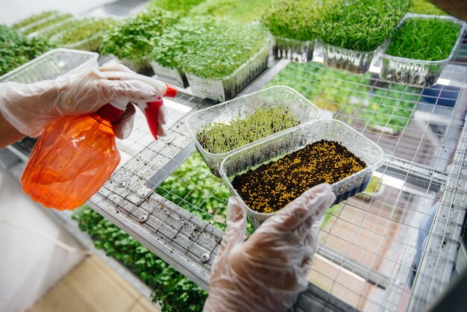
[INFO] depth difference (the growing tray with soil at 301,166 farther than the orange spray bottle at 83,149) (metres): 0.057
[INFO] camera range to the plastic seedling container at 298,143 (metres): 0.415
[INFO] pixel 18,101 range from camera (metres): 0.332
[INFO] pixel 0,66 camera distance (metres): 0.535
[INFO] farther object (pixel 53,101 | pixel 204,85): pixel 204,85
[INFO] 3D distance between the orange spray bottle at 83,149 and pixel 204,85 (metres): 0.209
